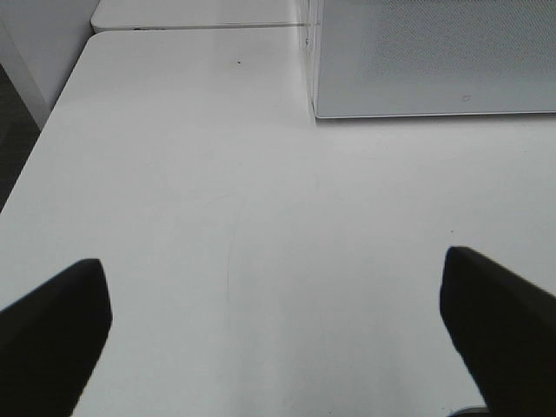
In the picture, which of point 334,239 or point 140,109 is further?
point 140,109

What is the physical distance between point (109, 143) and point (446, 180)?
1.321 feet

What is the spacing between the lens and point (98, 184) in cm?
48.8

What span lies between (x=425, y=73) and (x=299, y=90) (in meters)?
0.175

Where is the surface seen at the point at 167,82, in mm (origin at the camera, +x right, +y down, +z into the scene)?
(-155, -151, 611)

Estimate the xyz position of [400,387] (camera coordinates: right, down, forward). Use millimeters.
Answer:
(98, 156, 341)

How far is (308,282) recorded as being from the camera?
402 mm

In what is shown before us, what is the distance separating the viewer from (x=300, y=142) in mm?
525

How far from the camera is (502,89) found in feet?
1.639

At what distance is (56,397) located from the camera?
95 millimetres

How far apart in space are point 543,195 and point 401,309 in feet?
0.706

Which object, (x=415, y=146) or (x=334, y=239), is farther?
(x=415, y=146)

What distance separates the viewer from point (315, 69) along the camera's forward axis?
0.485 m

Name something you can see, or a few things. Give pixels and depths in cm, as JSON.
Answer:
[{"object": "white table", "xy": [218, 191], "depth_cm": 47.7}, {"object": "microwave", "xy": [433, 56], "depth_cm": 46.2}]

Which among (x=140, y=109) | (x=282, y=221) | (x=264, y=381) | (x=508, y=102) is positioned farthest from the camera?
(x=140, y=109)

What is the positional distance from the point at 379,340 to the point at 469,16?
0.322m

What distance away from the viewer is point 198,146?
52.5cm

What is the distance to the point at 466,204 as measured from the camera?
0.456 metres
